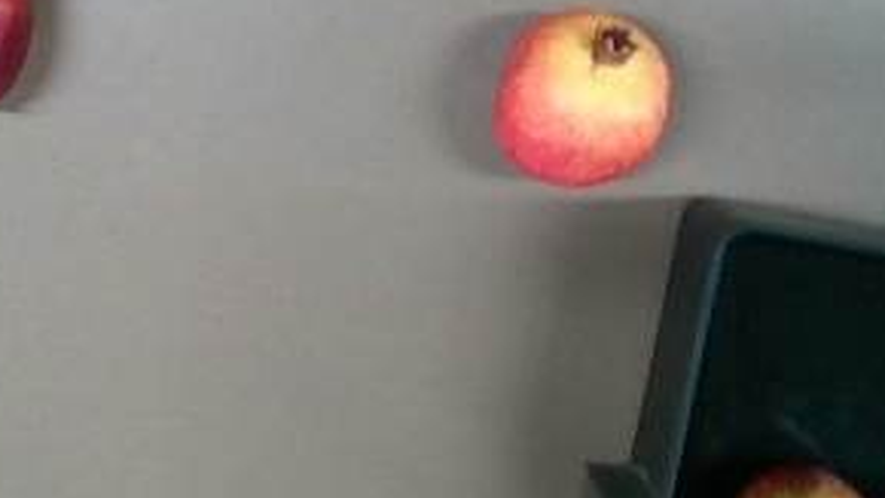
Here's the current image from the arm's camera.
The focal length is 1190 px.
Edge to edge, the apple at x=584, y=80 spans 0.072 metres.
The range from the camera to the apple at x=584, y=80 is 0.496 metres.
